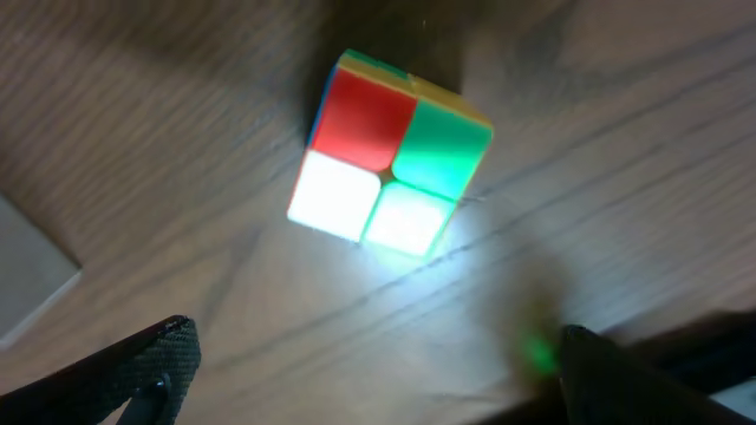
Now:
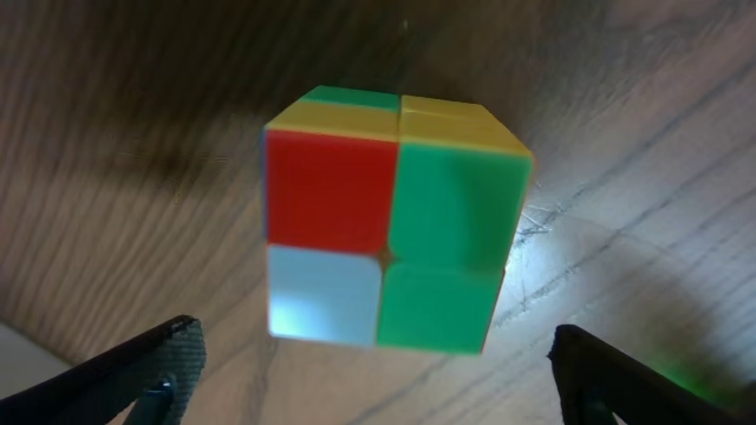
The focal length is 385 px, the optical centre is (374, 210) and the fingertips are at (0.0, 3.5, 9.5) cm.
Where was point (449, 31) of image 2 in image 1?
[453, 37]
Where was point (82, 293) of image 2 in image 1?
[83, 171]
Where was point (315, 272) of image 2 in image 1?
[336, 177]
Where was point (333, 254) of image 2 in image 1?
[353, 166]
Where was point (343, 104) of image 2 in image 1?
[374, 67]
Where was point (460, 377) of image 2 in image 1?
[391, 304]
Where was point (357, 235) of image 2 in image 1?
[373, 156]
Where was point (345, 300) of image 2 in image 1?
[349, 202]
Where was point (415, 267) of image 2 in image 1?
[405, 187]
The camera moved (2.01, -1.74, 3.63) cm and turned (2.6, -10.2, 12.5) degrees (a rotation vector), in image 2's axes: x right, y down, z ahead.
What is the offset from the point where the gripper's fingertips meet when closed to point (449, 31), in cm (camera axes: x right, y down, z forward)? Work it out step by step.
In image 1: (453, 37)
Lens distortion: small
Corrected for the turn = (453, 37) rotated by (-2.6, 10.2, -12.5) degrees = (485, 30)
Disparity in x = 485 - 449 = 36 px
Pixels from centre = 485 - 374 = 111 px
Depth = (focal length * move right - pixels from centre * move ahead) / disparity = (385 * 2.01 - 111 * 3.63) / 36 = (773.85 - 402.93) / 36 = 370.92 / 36 = 10.3 cm
Right of the camera = (x - centre x) * depth / focal length = (449 - 374) * 10.3 / 385 = 2.0 cm
Down from the camera = (y - centre y) * depth / focal length = (31 - 210) * 10.3 / 385 = -4.8 cm
From the fingertips = (right, down, depth) - fingertips = (2.0, -4.8, 10.3) - (0.0, 3.5, 9.5) = (2.0, -8.3, 0.8) cm
Between the fingers? no
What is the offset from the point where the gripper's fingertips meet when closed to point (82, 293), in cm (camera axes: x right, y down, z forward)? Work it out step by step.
In image 1: (83, 171)
Lens distortion: small
Corrected for the turn = (83, 171) rotated by (-2.6, 10.2, -12.5) degrees = (179, 242)
Disparity in x = 179 - 82 = 97 px
Pixels from centre = 179 - 374 = -195 px
Depth = (focal length * move right - pixels from centre * move ahead) / disparity = (385 * 2.01 - (-195) * 3.63) / 97 = (773.85 - (-707.85)) / 97 = 1481.7 / 97 = 15.3 cm
Right of the camera ~ -11.8 cm
Down from the camera ~ 3.3 cm
From the fingertips = (right, down, depth) - fingertips = (-11.8, 3.3, 15.3) - (0.0, 3.5, 9.5) = (-11.8, -0.2, 5.8) cm
Between the fingers? no
